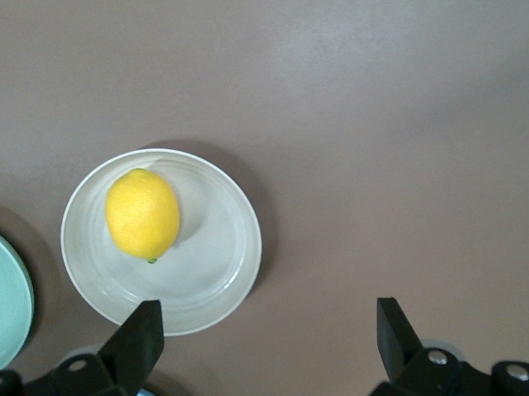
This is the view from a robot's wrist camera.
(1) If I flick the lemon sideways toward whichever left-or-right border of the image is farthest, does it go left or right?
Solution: right
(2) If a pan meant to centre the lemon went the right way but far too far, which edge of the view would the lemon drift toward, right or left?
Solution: right
